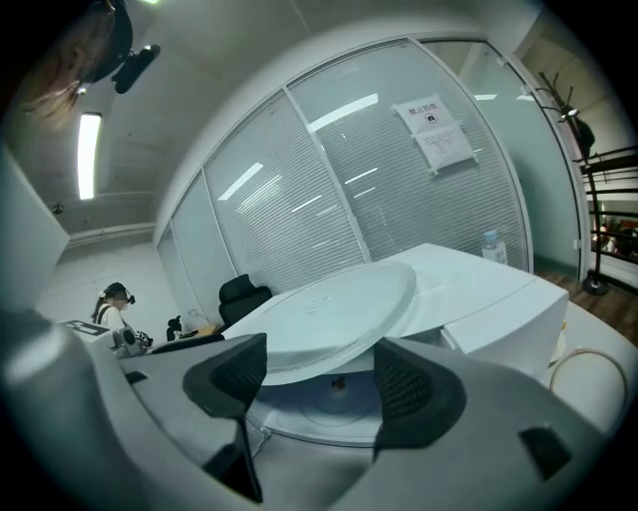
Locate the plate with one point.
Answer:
(345, 315)

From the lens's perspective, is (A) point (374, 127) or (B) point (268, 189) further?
(B) point (268, 189)

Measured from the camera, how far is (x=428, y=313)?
0.10 metres

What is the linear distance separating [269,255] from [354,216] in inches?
25.26

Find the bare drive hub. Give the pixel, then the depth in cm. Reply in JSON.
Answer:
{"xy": [339, 383], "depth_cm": 28.5}

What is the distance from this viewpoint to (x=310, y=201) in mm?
871

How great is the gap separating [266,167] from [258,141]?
244 mm

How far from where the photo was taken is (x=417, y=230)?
70.5 cm

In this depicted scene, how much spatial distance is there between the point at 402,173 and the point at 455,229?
406mm

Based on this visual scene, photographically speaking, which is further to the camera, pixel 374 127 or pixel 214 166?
pixel 214 166

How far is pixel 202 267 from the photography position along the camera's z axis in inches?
55.32

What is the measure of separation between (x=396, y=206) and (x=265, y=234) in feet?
2.79

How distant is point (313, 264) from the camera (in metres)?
0.96

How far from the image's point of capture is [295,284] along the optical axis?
3.397 ft

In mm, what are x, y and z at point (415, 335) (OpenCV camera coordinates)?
(68, 54, 91)

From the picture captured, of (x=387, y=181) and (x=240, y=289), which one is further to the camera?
(x=240, y=289)

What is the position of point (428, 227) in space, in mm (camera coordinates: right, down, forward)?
(567, -176, 681)

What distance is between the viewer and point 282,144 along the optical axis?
0.84 meters

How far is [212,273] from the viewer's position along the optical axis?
4.443ft
